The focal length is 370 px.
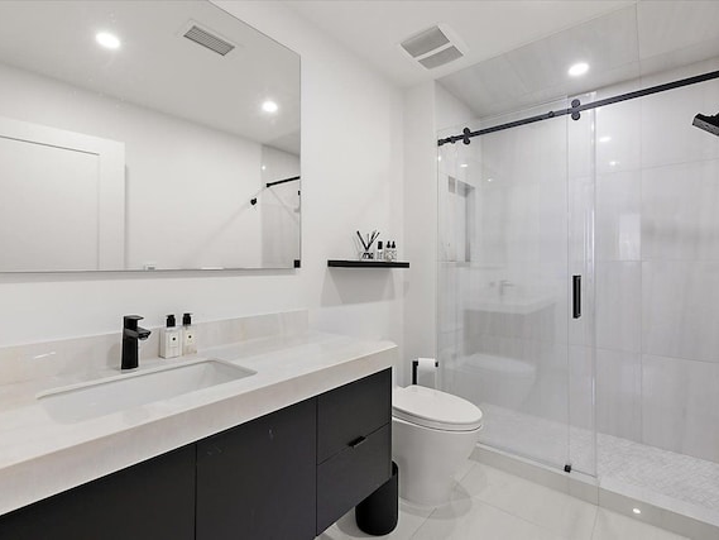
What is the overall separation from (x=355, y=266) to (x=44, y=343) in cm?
129

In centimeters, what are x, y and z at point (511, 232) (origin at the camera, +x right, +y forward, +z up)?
(91, 224, 23)

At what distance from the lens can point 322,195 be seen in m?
1.94

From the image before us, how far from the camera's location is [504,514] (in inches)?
70.6

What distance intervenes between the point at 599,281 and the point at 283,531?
2505mm

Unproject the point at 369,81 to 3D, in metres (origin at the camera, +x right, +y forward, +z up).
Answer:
(0.06, 2.30, 1.16)

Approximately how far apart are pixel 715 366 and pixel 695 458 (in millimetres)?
573

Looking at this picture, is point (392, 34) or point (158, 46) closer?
point (158, 46)

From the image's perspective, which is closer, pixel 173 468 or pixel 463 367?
pixel 173 468

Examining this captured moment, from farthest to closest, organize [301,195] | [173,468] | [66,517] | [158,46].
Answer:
[301,195], [158,46], [173,468], [66,517]

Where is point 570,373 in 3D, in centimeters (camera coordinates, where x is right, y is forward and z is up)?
(120, 213, -59)

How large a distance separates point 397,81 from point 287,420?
228 centimetres

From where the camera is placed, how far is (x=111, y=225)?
3.99 feet

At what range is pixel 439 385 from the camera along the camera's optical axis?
2.44 metres

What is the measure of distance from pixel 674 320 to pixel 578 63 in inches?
67.9

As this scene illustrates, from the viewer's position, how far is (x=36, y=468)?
60 centimetres

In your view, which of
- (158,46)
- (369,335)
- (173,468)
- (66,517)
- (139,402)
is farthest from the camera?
(369,335)

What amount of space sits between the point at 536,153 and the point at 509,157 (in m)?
0.15

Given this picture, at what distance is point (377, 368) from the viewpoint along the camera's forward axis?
1.32 metres

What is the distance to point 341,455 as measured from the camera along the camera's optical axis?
119 cm

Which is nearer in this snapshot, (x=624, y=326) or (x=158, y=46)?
(x=158, y=46)

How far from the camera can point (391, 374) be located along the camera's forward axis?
4.62 ft

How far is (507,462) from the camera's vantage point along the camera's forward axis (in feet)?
7.09
